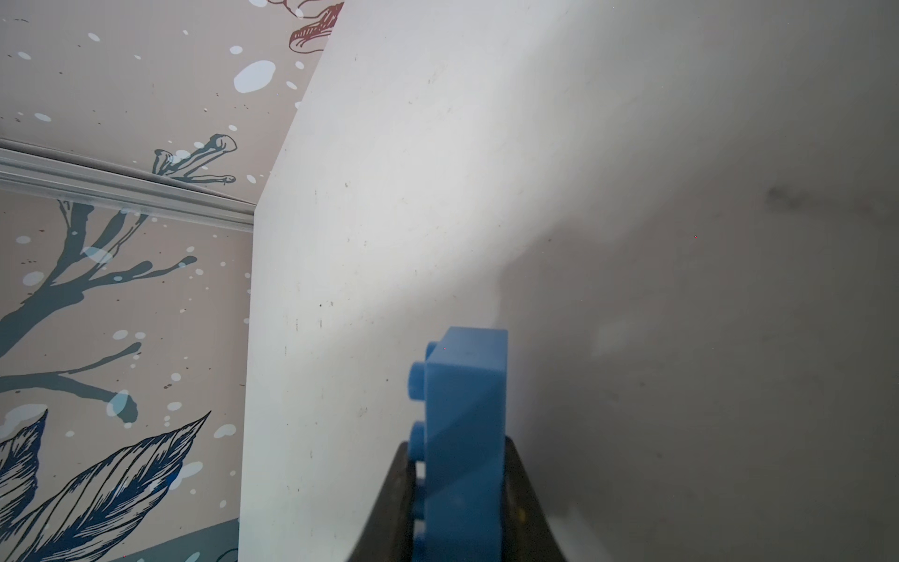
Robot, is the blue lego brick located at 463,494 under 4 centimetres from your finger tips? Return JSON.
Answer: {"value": true}
